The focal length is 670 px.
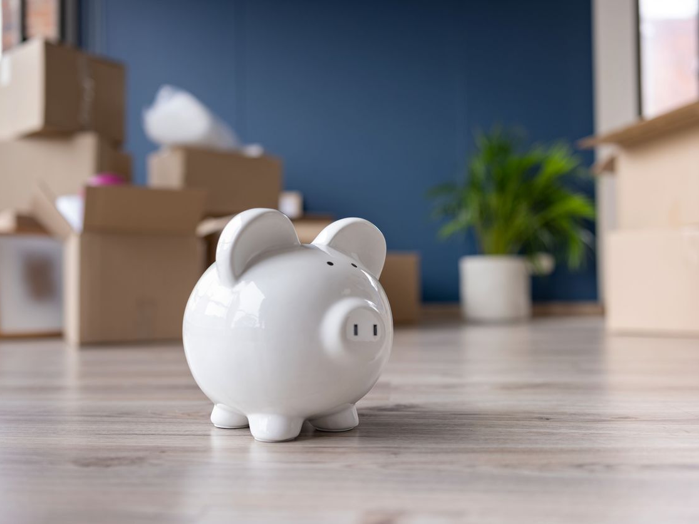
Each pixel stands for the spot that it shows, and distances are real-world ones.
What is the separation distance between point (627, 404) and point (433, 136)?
2664 millimetres

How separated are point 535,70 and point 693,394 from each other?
275 centimetres

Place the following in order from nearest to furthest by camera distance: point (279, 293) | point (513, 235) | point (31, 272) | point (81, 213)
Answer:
point (279, 293) → point (81, 213) → point (31, 272) → point (513, 235)

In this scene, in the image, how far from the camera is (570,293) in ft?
11.1

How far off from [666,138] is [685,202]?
0.22 m

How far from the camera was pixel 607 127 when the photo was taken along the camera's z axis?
3360 millimetres

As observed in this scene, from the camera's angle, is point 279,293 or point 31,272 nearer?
point 279,293

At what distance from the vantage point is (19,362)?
5.12 feet

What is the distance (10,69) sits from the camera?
2300 mm

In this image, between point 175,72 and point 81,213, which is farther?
point 175,72

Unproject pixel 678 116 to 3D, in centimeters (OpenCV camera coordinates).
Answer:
(96, -43, 194)

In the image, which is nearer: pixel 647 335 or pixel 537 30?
pixel 647 335

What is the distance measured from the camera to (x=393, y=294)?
2850 mm

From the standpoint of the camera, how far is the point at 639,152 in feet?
7.27

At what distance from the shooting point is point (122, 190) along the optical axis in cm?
188

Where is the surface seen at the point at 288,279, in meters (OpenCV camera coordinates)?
(-0.06, 0.02, 0.68)

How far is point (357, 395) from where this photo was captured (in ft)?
2.41

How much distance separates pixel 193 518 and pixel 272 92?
124 inches

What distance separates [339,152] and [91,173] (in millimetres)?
1440

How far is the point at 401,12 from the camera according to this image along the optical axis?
3.45 meters

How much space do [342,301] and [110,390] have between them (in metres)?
0.61

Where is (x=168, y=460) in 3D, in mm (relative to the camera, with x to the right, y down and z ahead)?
(-175, 192, 651)

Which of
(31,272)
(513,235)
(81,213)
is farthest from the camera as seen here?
(513,235)
